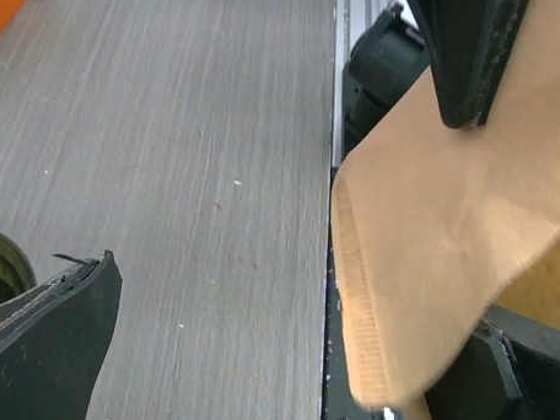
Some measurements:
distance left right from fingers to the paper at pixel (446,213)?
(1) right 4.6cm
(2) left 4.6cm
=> 1
